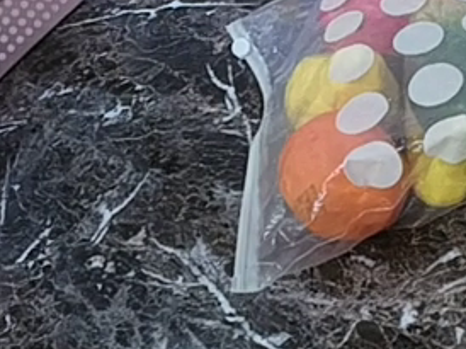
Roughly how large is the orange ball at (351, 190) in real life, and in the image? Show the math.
Physical size ≈ 6.9 cm
Edge pixels: (318, 118), (372, 234)
Size in the image = √((372 - 318)² + (234 - 118)²) = 128 px
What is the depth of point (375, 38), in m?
0.314
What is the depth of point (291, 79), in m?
0.373
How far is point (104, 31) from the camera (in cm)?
62.8
